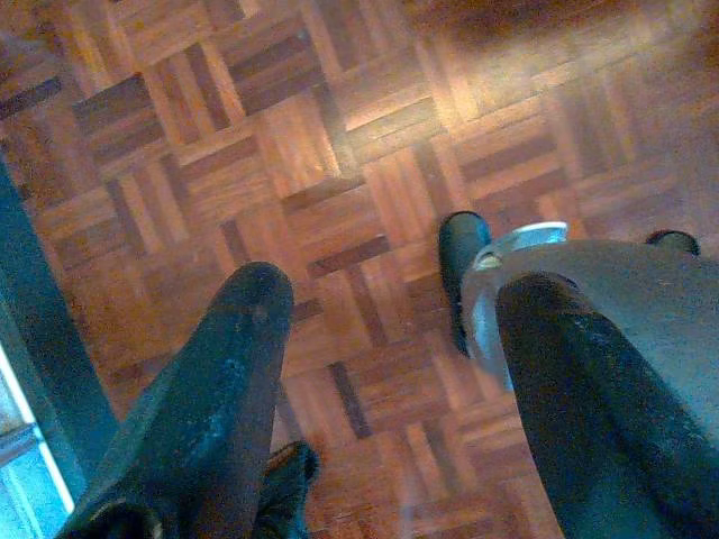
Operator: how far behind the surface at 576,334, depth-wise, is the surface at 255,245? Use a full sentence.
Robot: The distance from the camera to the surface at 255,245 minus the distance to the surface at 576,334 comes out to 59.9 cm.
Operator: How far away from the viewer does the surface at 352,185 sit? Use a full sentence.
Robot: The distance between the camera and the surface at 352,185 comes out to 64.3 cm.
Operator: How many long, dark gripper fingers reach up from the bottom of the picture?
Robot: There are two long, dark gripper fingers.
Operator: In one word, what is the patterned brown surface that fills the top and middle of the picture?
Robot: Floor
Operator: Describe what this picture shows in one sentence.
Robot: Two dark gripper fingers are seen from above a brown parquet floor, with a pale greyish object by the right-hand finger.
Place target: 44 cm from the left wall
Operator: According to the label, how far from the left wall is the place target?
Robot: The place target is 44 cm from the left wall.
